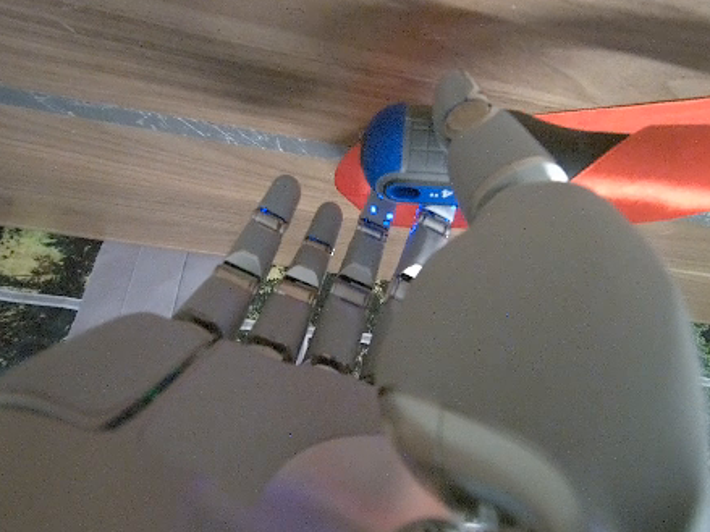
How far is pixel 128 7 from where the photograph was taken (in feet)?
0.594

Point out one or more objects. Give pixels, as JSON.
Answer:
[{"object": "blue-and-red screwdriver", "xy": [409, 160]}]

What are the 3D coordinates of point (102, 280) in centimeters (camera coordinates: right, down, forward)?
(-31.1, 1.8, 46.9)

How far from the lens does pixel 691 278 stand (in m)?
0.395

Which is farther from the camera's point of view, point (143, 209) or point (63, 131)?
point (143, 209)

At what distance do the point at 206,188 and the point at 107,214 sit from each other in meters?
0.153

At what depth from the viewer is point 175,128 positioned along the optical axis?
10.18 inches

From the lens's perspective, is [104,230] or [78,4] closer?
[78,4]

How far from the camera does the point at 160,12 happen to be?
0.181 meters

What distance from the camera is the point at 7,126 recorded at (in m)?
0.279

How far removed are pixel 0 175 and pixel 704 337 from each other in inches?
37.31

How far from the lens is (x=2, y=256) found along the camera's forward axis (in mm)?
462

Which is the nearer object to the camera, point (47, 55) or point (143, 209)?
point (47, 55)

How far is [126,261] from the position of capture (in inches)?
18.93

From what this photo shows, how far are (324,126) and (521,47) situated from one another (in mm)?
121

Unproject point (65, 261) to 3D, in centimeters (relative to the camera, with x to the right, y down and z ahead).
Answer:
(-35.7, -0.5, 47.2)

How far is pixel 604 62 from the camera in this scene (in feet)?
0.563

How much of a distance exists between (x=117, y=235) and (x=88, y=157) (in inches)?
6.98
